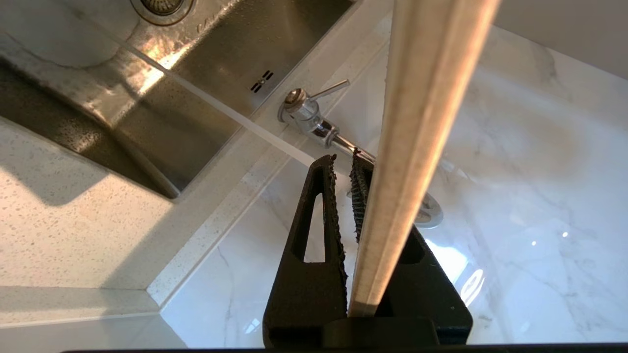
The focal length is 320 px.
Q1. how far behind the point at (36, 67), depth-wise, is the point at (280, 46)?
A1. Around 6.6 inches

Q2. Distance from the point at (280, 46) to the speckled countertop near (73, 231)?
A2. Around 17.4 inches

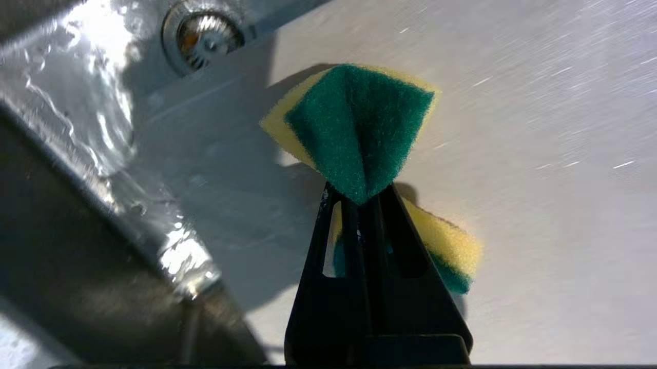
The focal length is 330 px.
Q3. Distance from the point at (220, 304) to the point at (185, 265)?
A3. Around 2.8 inches

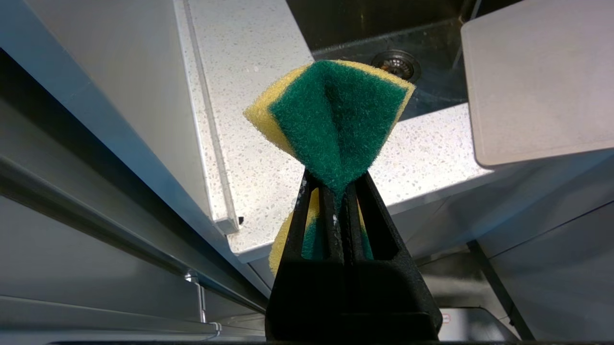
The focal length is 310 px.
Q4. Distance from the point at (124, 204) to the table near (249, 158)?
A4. Around 6.6 inches

